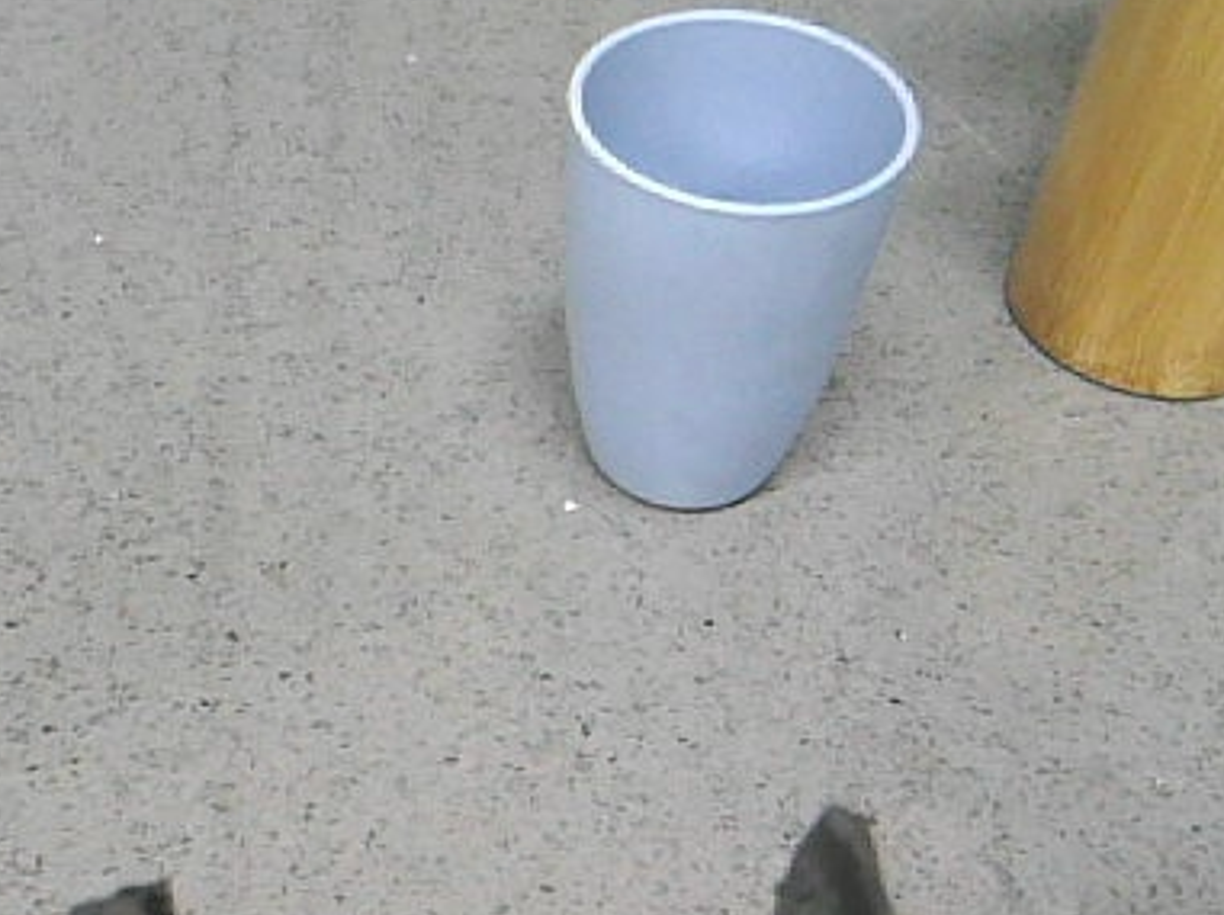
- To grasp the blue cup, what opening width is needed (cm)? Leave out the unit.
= 6.8
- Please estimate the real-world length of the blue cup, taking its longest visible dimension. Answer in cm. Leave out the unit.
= 11.7
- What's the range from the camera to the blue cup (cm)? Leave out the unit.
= 39.6
